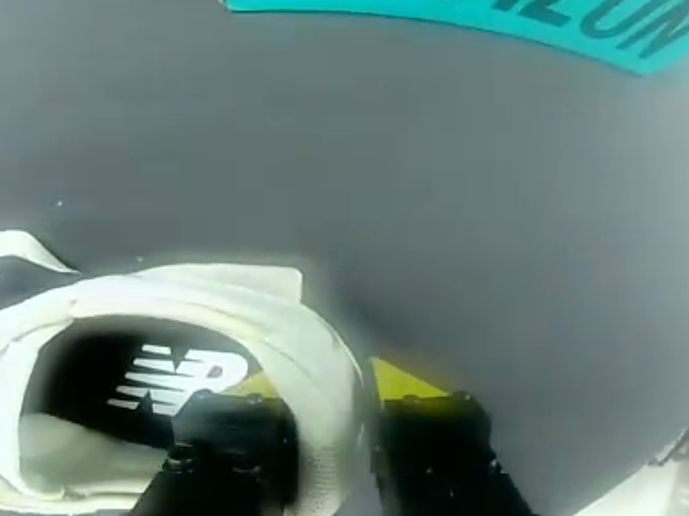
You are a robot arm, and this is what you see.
depth of the surface at (529, 166): 0.22 m
depth of the sneaker at pixel (139, 360): 0.14 m
depth of the surface at (650, 278): 0.24 m
depth of the surface at (445, 169): 0.21 m
depth of the surface at (36, 290): 0.16 m
depth of the surface at (303, 207): 0.19 m
distance from camera to the surface at (56, 303): 0.11 m
distance camera to the surface at (107, 31): 0.17 m
